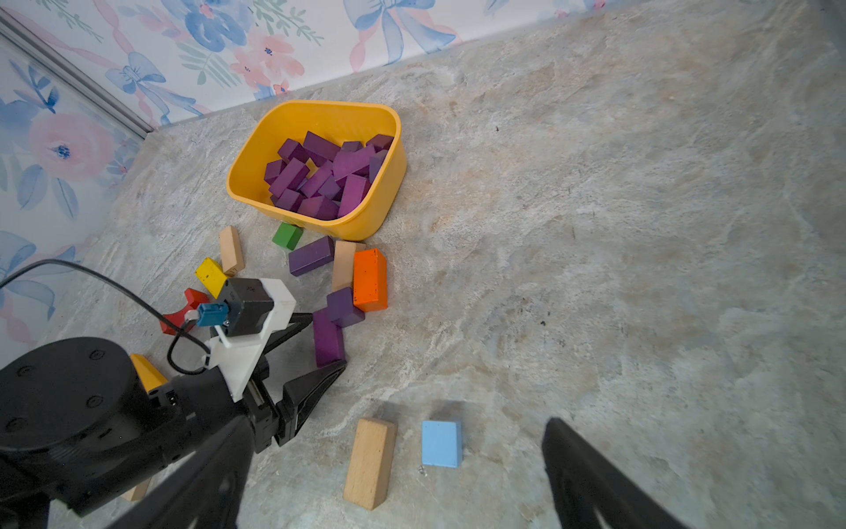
Quick one: gripper-relative move to the yellow storage bin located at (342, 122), all three components? Reply in plain English. Approximately 9.4 cm to the left, 6.7 cm up and 41.0 cm forward.
What is the projected distance from the fingertips to the purple cube located at (315, 254) along the approach direction? Tell me briefly. About 29.9 cm.
Which way should the end effector shift to line up with the purple cube located at (315, 254), left or right? Tell me briefly. Easy: left.
